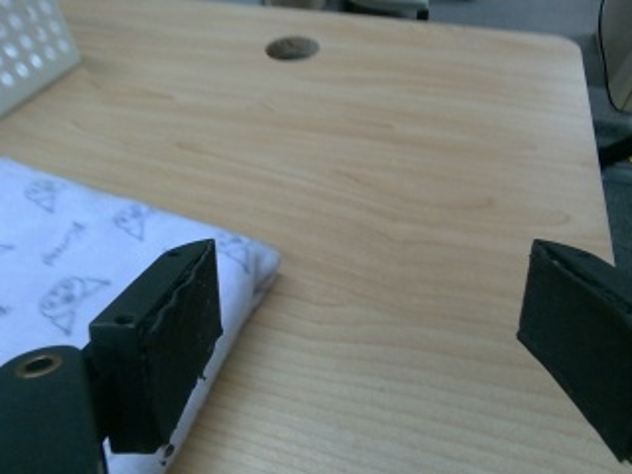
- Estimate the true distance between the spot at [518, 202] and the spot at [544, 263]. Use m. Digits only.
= 0.180
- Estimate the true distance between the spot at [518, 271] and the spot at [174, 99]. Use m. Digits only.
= 0.280
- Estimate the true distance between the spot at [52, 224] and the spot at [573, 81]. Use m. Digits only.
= 0.376
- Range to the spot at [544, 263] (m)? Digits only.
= 0.085
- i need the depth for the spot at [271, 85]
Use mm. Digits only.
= 350
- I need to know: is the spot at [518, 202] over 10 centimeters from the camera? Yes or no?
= Yes
